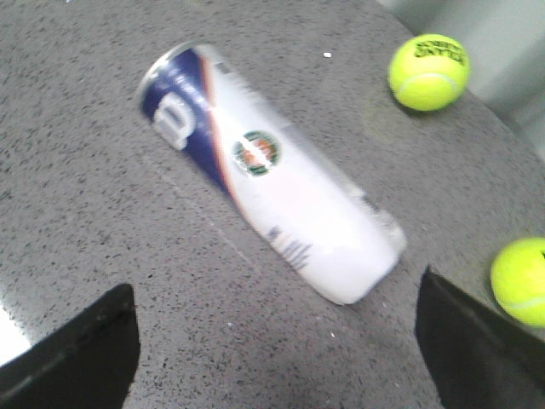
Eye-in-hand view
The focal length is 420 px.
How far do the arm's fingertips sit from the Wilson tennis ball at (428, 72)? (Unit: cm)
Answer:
about 31.1 cm
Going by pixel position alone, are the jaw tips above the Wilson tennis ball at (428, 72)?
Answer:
no
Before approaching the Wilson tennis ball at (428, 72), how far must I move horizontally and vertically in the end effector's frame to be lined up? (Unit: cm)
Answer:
right 13.1 cm; up 4.2 cm
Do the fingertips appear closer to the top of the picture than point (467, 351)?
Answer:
yes
